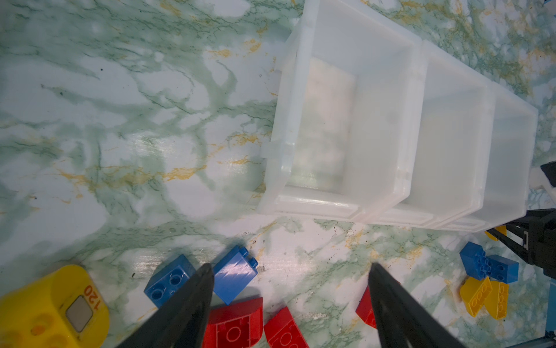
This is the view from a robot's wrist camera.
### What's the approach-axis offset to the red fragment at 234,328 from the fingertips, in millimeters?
approximately 40 mm

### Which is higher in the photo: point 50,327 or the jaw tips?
the jaw tips

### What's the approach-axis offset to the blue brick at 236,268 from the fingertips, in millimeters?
approximately 67 mm

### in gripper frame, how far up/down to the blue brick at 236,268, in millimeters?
down 87 mm

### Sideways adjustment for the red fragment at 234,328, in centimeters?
left 5.2 cm

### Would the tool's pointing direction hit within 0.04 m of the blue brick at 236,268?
no

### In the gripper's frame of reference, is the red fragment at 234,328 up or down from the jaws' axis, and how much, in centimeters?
down 13.1 cm

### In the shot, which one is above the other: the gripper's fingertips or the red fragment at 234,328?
the gripper's fingertips

